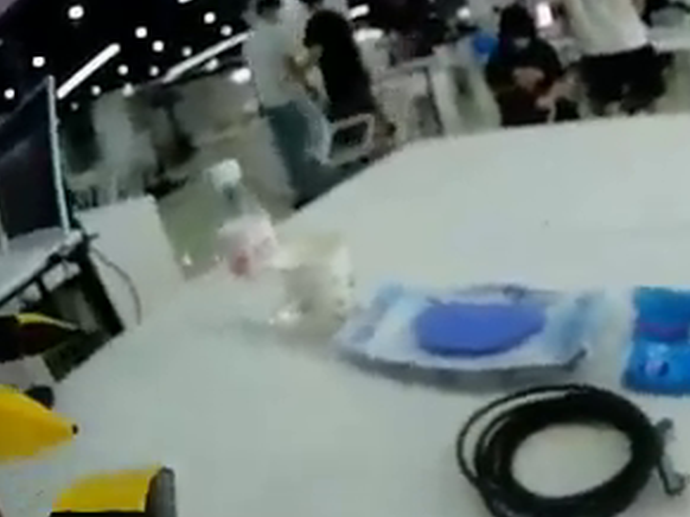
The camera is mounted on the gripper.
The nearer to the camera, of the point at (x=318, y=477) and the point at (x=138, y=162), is the point at (x=318, y=477).
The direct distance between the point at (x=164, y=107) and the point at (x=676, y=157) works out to 555.5 cm.
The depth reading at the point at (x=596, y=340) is 31.7 cm.
